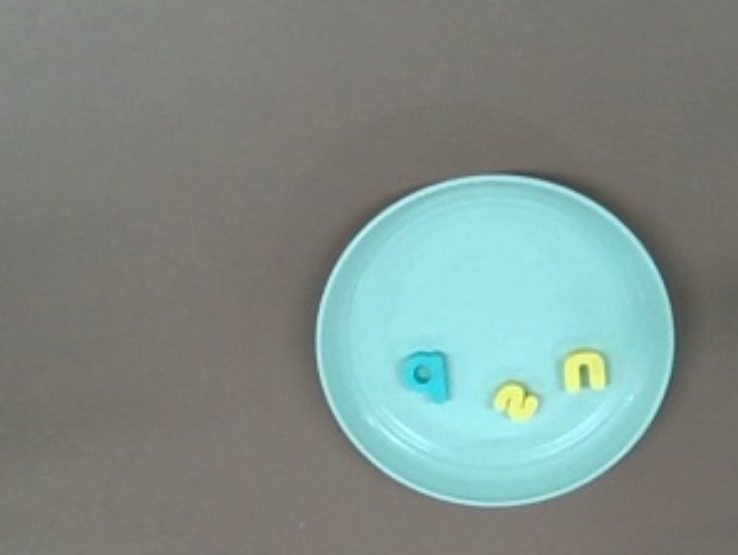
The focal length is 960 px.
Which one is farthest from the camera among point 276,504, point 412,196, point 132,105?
point 276,504

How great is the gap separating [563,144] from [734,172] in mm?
90

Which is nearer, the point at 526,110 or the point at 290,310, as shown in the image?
the point at 526,110

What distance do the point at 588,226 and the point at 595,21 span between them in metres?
0.102

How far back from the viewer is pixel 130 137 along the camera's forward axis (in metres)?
0.549

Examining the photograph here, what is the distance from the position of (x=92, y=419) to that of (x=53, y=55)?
8.71 inches

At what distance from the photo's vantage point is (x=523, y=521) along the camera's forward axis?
59.2cm

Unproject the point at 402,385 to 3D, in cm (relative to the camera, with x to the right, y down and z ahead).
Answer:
(2.0, 6.4, 56.6)

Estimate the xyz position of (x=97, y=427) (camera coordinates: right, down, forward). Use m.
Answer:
(-0.175, 0.097, 0.610)

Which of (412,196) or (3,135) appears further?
(3,135)

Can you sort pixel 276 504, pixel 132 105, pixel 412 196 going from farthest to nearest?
pixel 276 504 > pixel 132 105 > pixel 412 196

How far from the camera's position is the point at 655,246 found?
20.78 inches

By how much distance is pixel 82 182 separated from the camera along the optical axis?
561 mm

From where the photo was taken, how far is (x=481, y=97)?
517 mm

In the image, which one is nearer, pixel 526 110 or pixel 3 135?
pixel 526 110

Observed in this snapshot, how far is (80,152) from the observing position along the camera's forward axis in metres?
0.556

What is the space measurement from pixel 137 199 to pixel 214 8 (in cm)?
11.5

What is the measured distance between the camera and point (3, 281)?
58.7 centimetres

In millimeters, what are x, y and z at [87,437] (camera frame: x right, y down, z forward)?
(-182, 104, 613)

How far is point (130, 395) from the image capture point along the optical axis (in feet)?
1.968

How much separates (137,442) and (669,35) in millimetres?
391

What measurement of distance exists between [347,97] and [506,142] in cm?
8.7

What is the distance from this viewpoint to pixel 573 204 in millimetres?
504
